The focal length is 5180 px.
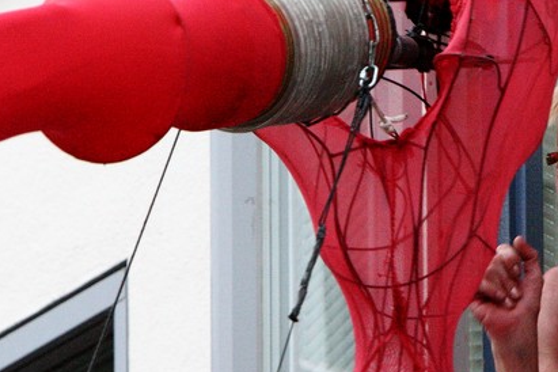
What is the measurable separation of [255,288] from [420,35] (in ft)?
11.4

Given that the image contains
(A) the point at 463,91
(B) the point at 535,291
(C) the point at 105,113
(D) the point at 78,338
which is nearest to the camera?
(C) the point at 105,113

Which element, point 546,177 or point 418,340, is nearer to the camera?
point 418,340

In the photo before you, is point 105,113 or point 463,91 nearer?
point 105,113

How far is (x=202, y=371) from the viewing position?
41.0ft

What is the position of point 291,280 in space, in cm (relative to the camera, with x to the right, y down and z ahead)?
(3, 21, 1151)

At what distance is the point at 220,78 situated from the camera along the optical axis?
284 inches

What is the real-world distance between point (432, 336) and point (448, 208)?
8.4 inches

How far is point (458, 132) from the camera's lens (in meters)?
8.17

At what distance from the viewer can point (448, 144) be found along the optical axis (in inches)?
322

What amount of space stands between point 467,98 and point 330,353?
3140 mm

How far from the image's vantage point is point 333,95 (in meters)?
7.69

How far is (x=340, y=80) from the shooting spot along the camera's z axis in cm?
766

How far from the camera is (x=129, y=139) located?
700 cm

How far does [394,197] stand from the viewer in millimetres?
8272

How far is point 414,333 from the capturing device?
8.25 meters

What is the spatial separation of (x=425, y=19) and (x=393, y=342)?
53 centimetres

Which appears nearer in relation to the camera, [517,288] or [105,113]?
[105,113]

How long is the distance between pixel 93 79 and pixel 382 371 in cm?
152

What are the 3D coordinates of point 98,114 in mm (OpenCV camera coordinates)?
(-239, -94, 6871)

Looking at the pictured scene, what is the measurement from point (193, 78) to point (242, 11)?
0.19 metres

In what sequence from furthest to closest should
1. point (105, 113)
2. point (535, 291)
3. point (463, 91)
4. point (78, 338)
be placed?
point (78, 338), point (535, 291), point (463, 91), point (105, 113)

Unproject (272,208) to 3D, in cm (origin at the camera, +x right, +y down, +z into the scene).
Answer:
(-2, 5, 1171)
